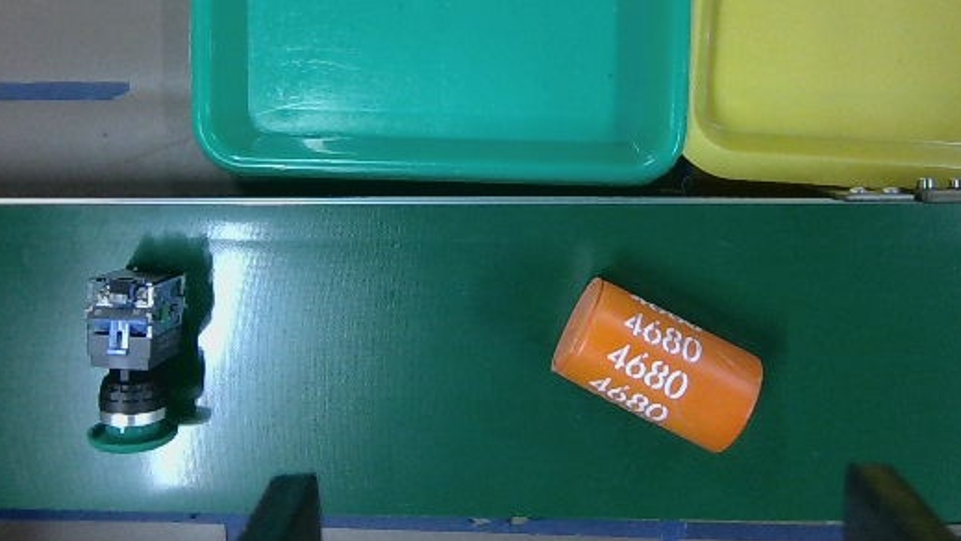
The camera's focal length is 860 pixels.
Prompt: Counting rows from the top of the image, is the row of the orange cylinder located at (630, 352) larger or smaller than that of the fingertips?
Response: The row number is smaller for the orange cylinder located at (630, 352).

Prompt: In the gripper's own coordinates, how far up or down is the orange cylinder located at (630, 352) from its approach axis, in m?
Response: Move 0.040 m down.

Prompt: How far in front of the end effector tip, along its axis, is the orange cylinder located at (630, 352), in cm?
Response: I'd say 20.5 cm.

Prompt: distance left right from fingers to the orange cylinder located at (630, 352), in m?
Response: Around 0.038 m to the right.

